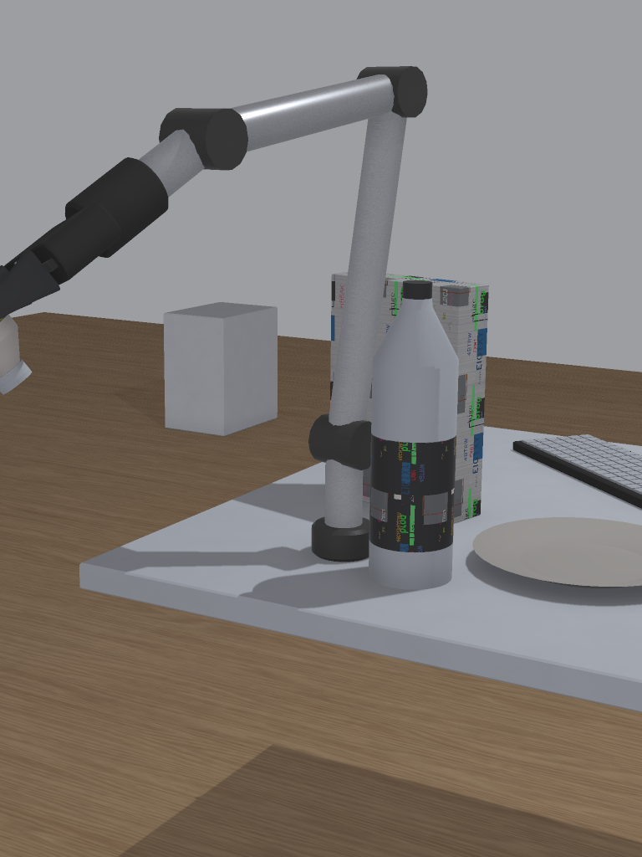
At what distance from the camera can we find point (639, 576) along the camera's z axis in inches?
57.46

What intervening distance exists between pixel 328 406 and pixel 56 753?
10.138 feet

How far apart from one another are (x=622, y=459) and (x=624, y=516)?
0.226 meters

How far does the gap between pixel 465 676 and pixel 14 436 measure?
99.20 inches

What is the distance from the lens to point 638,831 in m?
2.226

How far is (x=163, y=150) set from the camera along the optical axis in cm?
119.0

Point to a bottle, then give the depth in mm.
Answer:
[413,448], 1390 mm

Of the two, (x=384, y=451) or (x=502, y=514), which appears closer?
(x=384, y=451)

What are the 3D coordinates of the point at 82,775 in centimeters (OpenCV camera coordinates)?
(-41.3, 59.9, 239.5)

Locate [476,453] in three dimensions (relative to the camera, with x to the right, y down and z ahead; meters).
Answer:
(0.187, 0.030, 1.665)

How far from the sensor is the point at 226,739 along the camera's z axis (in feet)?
8.329

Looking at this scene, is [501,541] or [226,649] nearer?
[501,541]

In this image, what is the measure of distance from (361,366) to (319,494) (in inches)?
13.06

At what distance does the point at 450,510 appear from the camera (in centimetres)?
142.6

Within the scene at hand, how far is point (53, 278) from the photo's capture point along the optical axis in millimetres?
1102

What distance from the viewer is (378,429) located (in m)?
1.407

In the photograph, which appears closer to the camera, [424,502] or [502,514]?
[424,502]

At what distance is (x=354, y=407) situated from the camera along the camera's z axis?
1.489m
